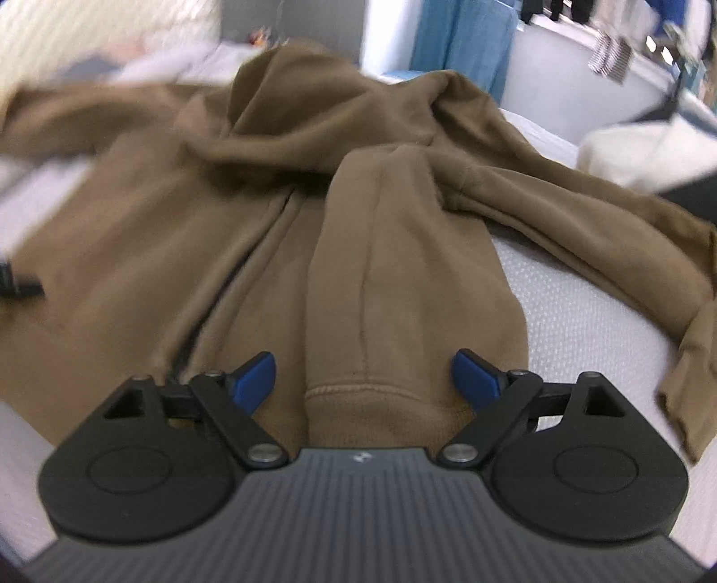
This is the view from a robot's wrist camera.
Q: what depth is the spot at pixel x=433, y=223 at
Measure in centimeters.
A: 20.1 centimetres
Q: I'm checking: the spot at pixel x=631, y=291 further than 40 centimetres from the camera?
A: no
Q: I want to know how far the spot at pixel x=609, y=240 is from the spot at pixel x=240, y=7. Measure in centimeters.
A: 144.9 centimetres
Q: So how far away from us is the spot at pixel x=240, y=7 in this picture in centimeters?
A: 92.6 centimetres
Q: Give me the depth of the spot at pixel x=609, y=240. Measure in centimeters.
A: 24.3 centimetres
